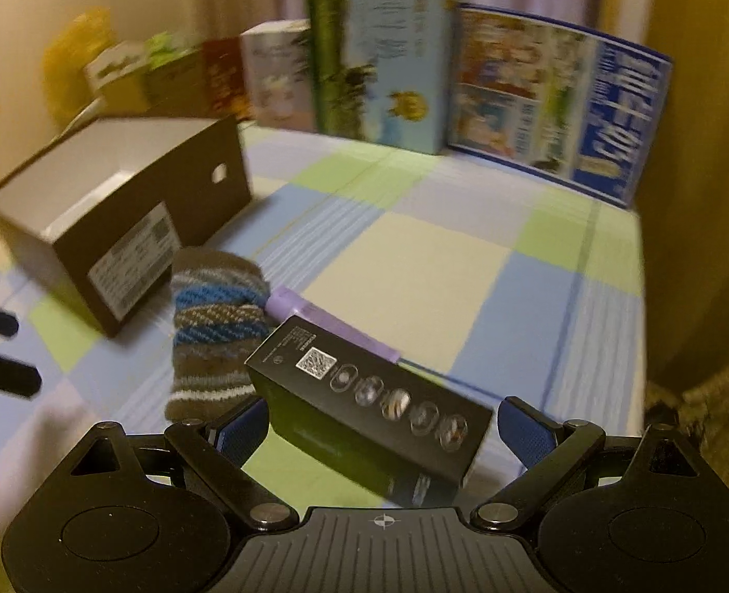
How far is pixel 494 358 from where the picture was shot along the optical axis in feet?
0.952

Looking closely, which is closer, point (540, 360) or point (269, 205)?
point (540, 360)

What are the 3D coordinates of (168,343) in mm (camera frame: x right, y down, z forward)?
(-173, 40, 310)

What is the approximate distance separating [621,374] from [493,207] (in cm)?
24.8

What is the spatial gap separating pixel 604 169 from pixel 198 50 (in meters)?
1.485

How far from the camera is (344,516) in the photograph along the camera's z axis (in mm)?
56

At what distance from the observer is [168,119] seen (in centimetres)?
42.5

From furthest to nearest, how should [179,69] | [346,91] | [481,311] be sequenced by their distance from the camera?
1. [179,69]
2. [346,91]
3. [481,311]

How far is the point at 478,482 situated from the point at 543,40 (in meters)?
0.487

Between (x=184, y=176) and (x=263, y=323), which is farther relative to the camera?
(x=184, y=176)

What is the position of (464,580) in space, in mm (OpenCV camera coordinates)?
(13, 39, 41)

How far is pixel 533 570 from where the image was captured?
41mm

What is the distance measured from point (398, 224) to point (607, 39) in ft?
1.157

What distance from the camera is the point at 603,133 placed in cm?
39.9

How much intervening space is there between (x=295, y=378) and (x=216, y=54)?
65.2 centimetres

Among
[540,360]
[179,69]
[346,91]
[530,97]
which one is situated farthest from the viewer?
[179,69]

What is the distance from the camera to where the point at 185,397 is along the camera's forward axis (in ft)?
0.810

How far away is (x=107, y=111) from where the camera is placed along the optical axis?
1.047 metres

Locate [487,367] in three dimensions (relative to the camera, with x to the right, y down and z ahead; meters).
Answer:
(0.094, 0.054, 0.284)

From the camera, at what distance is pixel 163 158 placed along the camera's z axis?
12.20 inches

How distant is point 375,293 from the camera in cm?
34.4

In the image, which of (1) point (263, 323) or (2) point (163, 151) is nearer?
(1) point (263, 323)

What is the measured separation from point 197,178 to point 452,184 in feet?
1.006
